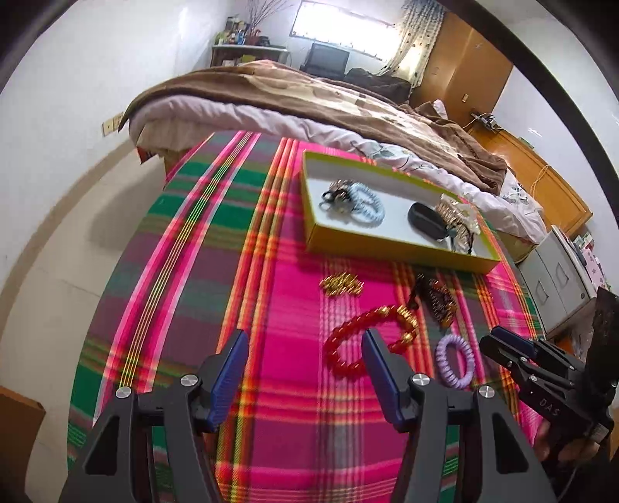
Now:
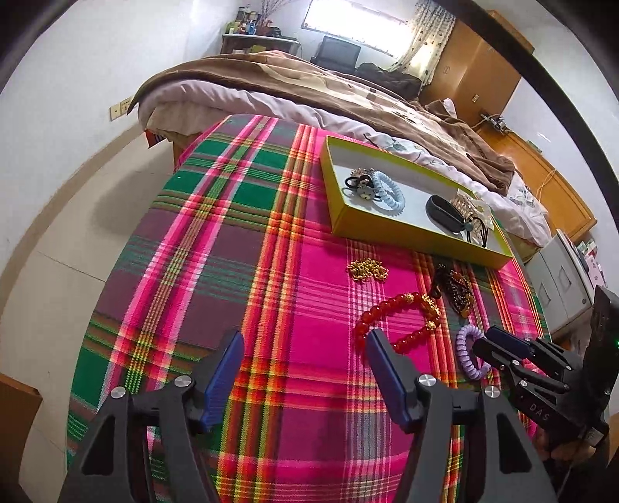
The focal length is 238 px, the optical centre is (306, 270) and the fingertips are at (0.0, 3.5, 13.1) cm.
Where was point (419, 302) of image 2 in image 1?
[396, 315]
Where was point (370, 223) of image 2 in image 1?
[345, 237]
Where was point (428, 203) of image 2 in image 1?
[410, 211]
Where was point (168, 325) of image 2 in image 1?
[152, 344]
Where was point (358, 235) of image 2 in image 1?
[333, 249]
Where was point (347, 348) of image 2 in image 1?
[318, 363]
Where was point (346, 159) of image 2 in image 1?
[326, 172]
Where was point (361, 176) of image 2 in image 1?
[337, 190]
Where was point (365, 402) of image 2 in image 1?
[336, 414]
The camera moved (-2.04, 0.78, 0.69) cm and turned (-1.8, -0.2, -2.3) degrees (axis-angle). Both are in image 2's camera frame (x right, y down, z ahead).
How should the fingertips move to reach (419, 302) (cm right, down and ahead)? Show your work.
Match in image 1: (396, 315)
Lens distortion: too large to triangulate
Estimated depth ≈ 18.7 cm
Right of the camera ≈ 9.7 cm
Down from the camera ≈ 2.8 cm
Offset = (right, down, depth) - fingertips = (9.7, 2.8, 18.7) - (0.0, 3.5, 13.1) = (9.7, -0.7, 5.6) cm
Is that point where the fingertips would close? no
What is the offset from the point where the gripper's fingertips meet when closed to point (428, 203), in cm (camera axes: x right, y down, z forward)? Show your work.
Match in image 1: (410, 211)
Lens distortion: too large to triangulate
Estimated depth ≈ 27.9 cm
Right of the camera ≈ 16.2 cm
Down from the camera ≈ -9.0 cm
Offset = (right, down, depth) - fingertips = (16.2, -9.0, 27.9) - (0.0, 3.5, 13.1) = (16.2, -12.5, 14.8) cm
Is that point where the fingertips would close? no
